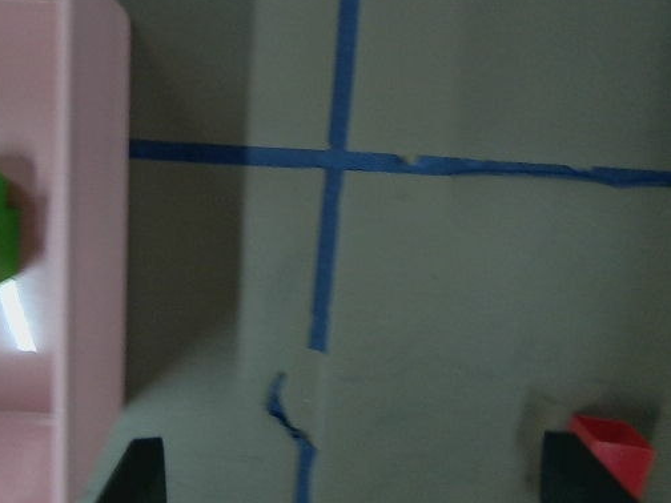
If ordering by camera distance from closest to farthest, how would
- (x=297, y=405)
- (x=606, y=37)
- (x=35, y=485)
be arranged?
(x=35, y=485), (x=606, y=37), (x=297, y=405)

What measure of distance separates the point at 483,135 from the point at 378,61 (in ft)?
0.210

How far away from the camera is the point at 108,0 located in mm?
257

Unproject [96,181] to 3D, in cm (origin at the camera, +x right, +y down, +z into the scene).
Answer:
(-10.1, -2.9, 25.5)

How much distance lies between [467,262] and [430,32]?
4.63 inches

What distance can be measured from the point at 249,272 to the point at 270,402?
7.4cm

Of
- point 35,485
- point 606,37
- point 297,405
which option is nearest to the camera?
point 35,485

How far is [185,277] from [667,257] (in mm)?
251

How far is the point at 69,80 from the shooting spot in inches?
8.24

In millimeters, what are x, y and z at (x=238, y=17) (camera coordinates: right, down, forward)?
(-47, -114, 295)

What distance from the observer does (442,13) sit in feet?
0.977

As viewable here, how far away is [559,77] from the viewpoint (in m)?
0.307

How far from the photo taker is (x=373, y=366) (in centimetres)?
33.7

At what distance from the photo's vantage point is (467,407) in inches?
13.54

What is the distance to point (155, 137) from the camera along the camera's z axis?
0.306 m

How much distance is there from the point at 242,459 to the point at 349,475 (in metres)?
0.060

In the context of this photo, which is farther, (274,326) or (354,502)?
(354,502)

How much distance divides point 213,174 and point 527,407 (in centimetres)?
21.0

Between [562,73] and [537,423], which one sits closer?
[562,73]

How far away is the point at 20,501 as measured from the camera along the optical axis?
26.6 cm

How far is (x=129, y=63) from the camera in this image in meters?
0.298

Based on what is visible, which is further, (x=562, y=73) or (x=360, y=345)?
(x=360, y=345)

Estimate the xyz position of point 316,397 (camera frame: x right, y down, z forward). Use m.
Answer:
(-0.011, 0.079, 0.340)
